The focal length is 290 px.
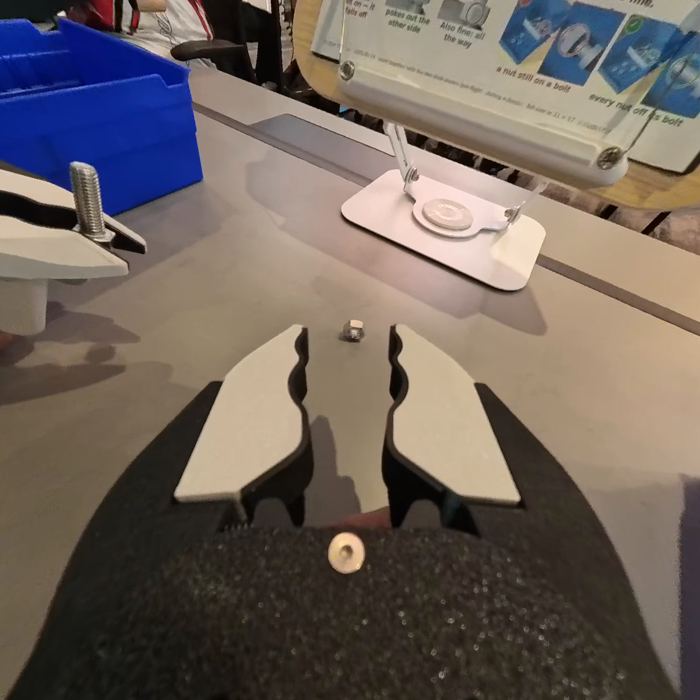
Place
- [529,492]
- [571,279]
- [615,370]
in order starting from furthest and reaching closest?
[571,279] → [615,370] → [529,492]

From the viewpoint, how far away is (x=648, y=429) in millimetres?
225

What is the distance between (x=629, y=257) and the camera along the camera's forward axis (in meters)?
0.36

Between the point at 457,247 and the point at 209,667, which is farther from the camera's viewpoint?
the point at 457,247

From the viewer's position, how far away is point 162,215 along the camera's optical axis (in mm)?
313

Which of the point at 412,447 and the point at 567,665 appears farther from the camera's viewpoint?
the point at 412,447

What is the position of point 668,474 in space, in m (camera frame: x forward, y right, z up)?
(0.205, 0.222, -0.087)

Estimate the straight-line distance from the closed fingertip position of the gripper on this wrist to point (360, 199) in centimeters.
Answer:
28.8

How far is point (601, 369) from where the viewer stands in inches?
10.04

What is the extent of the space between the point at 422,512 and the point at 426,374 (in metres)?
0.05

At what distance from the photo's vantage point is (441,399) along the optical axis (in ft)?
0.28

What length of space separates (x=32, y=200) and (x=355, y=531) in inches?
8.21

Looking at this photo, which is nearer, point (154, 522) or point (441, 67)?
point (154, 522)

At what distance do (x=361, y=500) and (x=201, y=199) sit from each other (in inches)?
14.07

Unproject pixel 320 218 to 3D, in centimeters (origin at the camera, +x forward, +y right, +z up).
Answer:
(34.2, -3.4, 15.2)

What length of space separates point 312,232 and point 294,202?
0.208 ft

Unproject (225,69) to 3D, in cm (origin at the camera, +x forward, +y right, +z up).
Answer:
(100.1, -42.3, 95.6)

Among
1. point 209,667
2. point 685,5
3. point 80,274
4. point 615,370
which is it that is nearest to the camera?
point 209,667

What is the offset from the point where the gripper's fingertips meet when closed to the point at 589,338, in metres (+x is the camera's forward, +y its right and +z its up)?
(0.132, 0.225, 0.001)

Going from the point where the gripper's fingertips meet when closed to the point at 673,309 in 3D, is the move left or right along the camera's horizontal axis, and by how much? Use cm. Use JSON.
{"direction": "right", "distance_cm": 34.6}

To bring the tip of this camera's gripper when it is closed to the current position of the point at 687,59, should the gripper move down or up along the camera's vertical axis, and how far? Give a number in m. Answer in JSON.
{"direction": "up", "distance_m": 0.156}

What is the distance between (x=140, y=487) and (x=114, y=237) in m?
0.15

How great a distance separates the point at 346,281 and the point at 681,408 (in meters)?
0.30

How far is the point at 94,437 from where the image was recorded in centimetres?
17.9

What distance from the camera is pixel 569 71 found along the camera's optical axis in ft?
0.61

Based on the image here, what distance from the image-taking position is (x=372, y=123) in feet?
8.14

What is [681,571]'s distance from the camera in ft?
0.56
